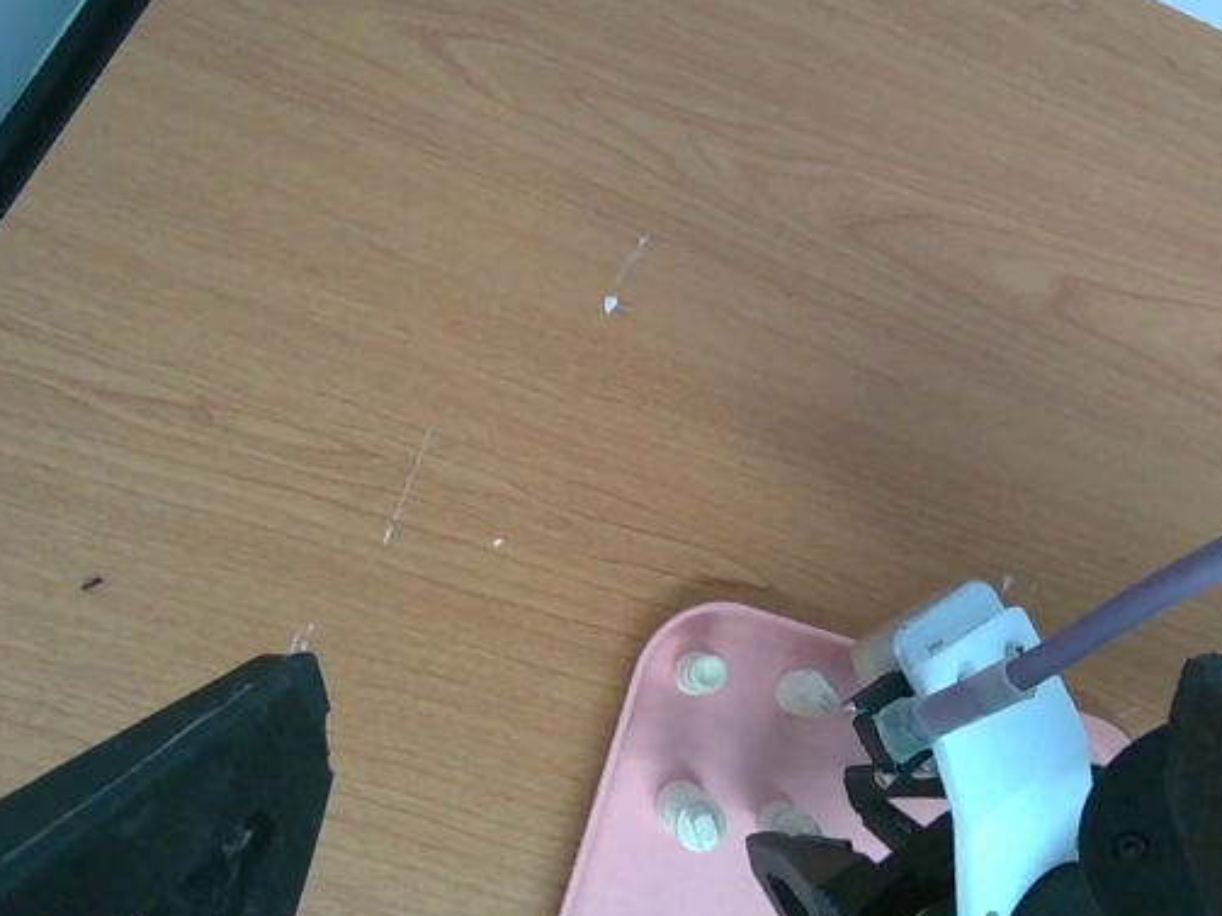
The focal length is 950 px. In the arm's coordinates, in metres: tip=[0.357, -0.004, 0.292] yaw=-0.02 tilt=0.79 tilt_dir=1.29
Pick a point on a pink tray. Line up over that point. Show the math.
Pink tray: pixel (642, 890)
Spot straight below the gripper: (564, 694)
Offset right in the image ≈ 0.030 m
Offset up in the image ≈ -0.067 m
Image right, in the arm's axes = (cos(yaw), sin(yaw)) = (cos(-0.02), sin(-0.02)) = (1.000, -0.020)
Image up, in the arm's axes = (-sin(yaw), cos(yaw)) = (0.020, 1.000)
Move = offset right × image right + offset up × image up = 0.030 × (1.000, -0.020) + (-0.067) × (0.020, 1.000) = (0.029, -0.068) m
Goal = tip + move = (0.357, -0.004) + (0.029, -0.068) = (0.386, -0.072) m
Distance to move = √(0.029² + (-0.068)²) = 0.074 m
Already lined up (within 0.02 m)? 0.074 ≥ 0.02, so no
